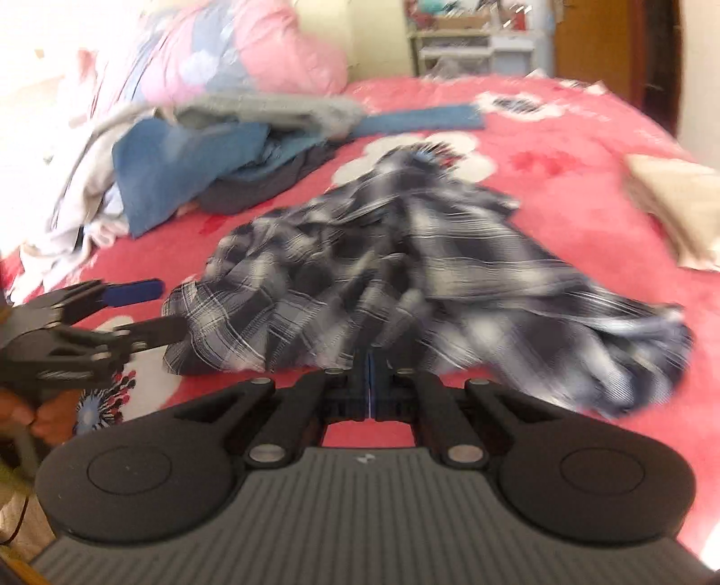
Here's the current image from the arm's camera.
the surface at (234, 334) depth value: 21.7 cm
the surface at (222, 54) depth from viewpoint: 74.3 cm
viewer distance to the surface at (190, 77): 74.7 cm
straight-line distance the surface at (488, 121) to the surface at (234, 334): 62.9 cm
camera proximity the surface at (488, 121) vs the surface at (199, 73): The surface at (488, 121)
